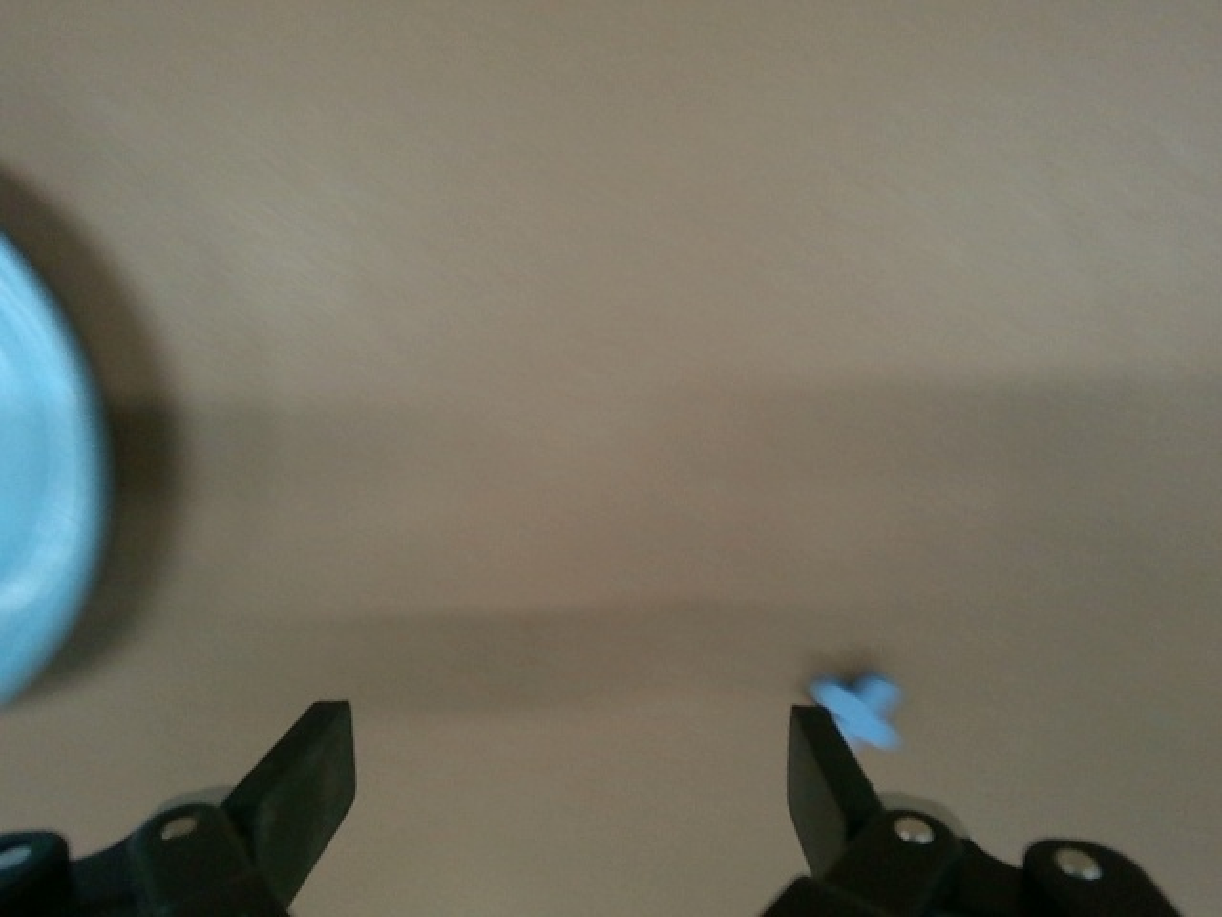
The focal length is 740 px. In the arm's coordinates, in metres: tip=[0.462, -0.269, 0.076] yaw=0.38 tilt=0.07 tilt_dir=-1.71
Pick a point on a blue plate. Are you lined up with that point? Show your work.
Blue plate: pixel (52, 430)
Where the gripper would land: (595, 615)
Offset right in the picture ≈ -0.173 m
Offset up in the picture ≈ 0.065 m
Picture right, in the arm's axes = (cos(yaw), sin(yaw)) = (cos(0.38), sin(0.38)) = (0.929, 0.371)
Picture up, in the arm's axes = (-sin(yaw), cos(yaw)) = (-0.371, 0.929)
Move = offset right × picture right + offset up × picture up = -0.173 × (0.929, 0.371) + 0.065 × (-0.371, 0.929) = (-0.185, -0.004) m
Goal = tip + move = (0.462, -0.269) + (-0.185, -0.004) = (0.277, -0.273) m
Distance to move = √((-0.185)² + (-0.004)²) = 0.185 m
Lined up (within 0.02 m)? 0.185 ≥ 0.02, so no
